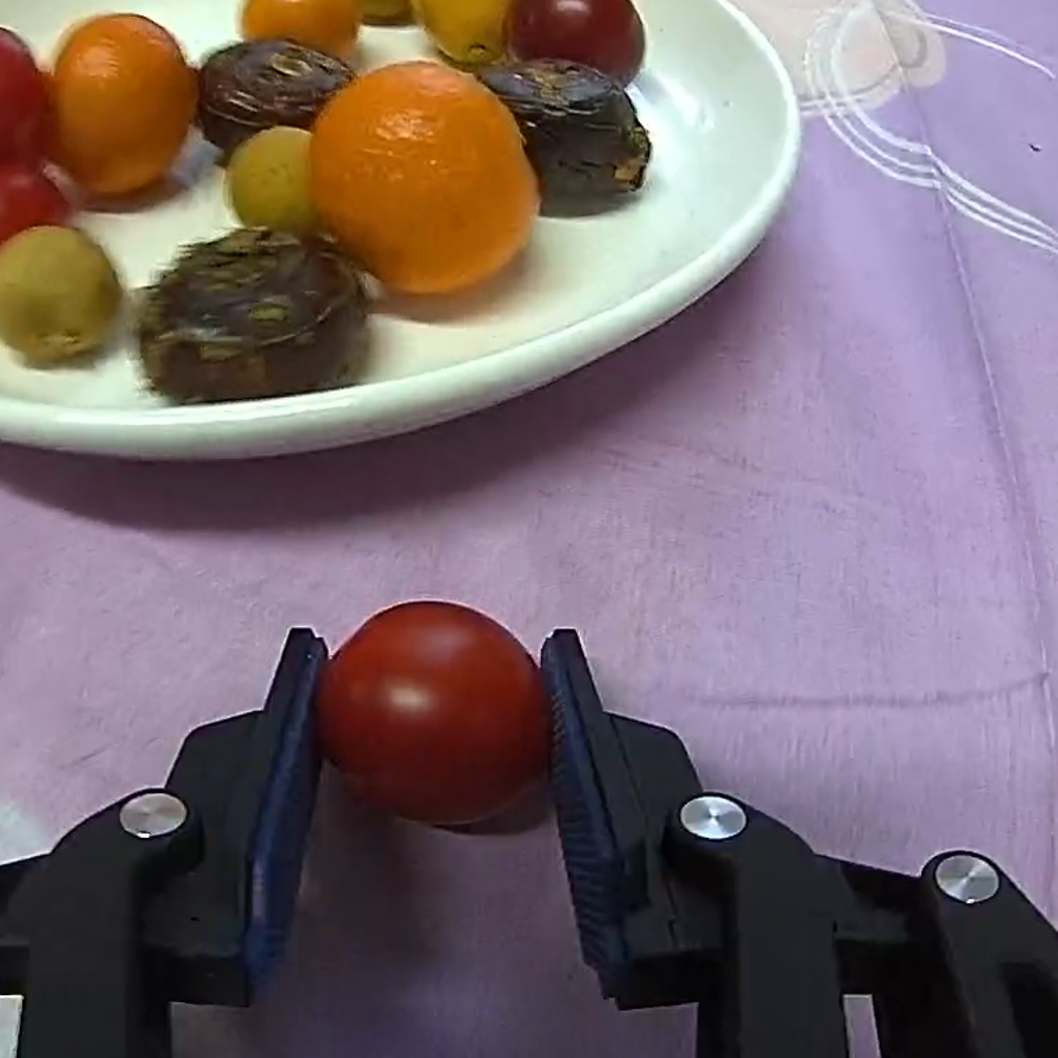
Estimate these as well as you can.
Looking at the red tomato seen at x=427, y=706, how wide is it?
=> 28 mm
Find which of the white plate and the red tomato seen at x=427, y=706 lies farther from the camera.
=> the white plate
